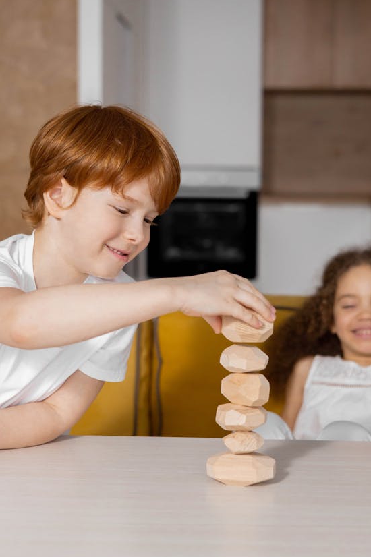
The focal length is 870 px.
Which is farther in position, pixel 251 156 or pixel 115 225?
pixel 251 156

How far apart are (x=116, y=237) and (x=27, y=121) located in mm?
2336

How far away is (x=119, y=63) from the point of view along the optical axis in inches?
142

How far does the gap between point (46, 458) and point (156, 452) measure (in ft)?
0.35

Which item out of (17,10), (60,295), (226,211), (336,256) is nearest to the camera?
(60,295)

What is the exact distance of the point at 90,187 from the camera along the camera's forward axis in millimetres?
933

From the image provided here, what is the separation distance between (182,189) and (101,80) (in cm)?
131

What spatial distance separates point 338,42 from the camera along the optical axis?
4445 millimetres

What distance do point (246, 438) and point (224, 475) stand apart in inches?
1.7

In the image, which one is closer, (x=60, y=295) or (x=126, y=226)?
(x=60, y=295)

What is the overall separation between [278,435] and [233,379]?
1.30ft

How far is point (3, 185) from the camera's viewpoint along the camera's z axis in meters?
3.18

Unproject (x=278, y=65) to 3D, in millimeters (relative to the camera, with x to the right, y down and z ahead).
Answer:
(483, -1100, 4454)

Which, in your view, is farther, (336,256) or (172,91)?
(172,91)

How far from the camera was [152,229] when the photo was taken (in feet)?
13.8

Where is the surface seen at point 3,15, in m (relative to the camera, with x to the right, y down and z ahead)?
(-0.66, -0.95, 3.11)

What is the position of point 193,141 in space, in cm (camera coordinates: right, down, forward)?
(4, -70, 438)

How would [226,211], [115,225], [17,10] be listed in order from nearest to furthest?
[115,225] → [17,10] → [226,211]

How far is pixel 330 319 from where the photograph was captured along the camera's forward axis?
160 cm

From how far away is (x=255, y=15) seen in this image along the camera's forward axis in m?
4.31

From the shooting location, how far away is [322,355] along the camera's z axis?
1.64 m

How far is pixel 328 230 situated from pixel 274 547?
12.4ft

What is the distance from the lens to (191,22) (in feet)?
14.2
